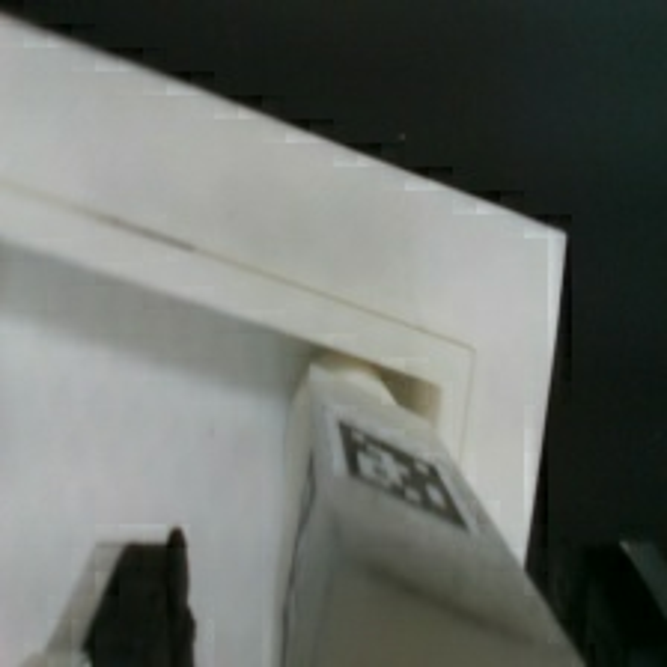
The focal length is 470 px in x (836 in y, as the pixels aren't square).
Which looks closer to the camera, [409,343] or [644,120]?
[409,343]

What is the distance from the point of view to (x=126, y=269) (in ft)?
0.356

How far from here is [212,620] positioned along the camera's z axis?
0.143m

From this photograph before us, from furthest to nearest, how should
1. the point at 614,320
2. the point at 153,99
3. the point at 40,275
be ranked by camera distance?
the point at 614,320 → the point at 40,275 → the point at 153,99

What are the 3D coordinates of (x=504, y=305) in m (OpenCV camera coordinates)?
(0.042, -0.003, 0.119)

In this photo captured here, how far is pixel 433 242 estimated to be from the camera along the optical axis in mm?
116

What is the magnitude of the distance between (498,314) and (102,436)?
0.111 m

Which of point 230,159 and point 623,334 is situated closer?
point 230,159

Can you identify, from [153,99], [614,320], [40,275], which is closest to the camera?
[153,99]

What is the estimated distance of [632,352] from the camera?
153 millimetres

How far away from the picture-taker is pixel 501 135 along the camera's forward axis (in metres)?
0.143

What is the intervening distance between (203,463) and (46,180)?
5.9 centimetres

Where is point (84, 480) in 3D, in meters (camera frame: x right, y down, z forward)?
(-0.073, 0.025, 0.135)

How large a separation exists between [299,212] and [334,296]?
0.047 feet

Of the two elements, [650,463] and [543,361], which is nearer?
[543,361]

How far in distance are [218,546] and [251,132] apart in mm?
72

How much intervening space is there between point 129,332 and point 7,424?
0.036 m

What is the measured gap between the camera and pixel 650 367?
15.4 cm

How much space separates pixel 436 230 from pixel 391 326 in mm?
17

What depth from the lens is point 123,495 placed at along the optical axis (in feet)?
0.449

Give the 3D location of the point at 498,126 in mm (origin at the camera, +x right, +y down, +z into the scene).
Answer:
(49, -34, 143)

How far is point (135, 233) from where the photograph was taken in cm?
10.8

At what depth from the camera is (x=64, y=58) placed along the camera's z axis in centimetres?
10.3
